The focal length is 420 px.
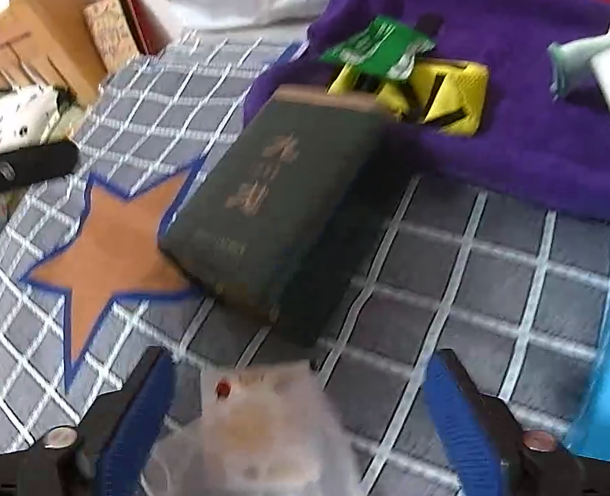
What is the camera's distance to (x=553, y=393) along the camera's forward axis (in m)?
0.163

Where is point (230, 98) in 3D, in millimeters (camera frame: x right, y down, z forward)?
(-65, -132, 353)

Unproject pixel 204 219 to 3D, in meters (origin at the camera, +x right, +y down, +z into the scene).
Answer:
(-0.048, -0.014, 0.198)

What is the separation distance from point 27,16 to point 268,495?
97.0cm

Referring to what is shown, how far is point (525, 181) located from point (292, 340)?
148 mm

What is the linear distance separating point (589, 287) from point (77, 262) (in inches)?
13.75

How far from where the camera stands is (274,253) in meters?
0.175

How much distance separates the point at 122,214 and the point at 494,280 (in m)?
0.271

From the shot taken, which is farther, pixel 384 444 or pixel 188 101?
pixel 188 101

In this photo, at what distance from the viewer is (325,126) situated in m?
0.206

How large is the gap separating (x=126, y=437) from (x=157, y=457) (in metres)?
0.152

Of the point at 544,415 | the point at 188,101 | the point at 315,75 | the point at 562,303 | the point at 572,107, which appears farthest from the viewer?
the point at 188,101

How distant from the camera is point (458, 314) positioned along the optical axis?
0.652 feet

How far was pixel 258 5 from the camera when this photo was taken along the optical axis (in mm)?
368

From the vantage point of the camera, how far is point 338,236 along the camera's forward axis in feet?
0.645

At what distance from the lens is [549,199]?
0.196 metres

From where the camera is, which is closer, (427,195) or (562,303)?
(562,303)

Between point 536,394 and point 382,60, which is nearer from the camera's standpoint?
point 536,394

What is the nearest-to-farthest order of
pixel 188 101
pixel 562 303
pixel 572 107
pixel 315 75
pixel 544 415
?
pixel 544 415, pixel 562 303, pixel 572 107, pixel 315 75, pixel 188 101

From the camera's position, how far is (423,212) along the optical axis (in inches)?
9.23

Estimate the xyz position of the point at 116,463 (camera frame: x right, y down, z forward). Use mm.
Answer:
(-37, 43, 70)

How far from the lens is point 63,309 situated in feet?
0.926

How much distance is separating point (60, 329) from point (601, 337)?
343mm
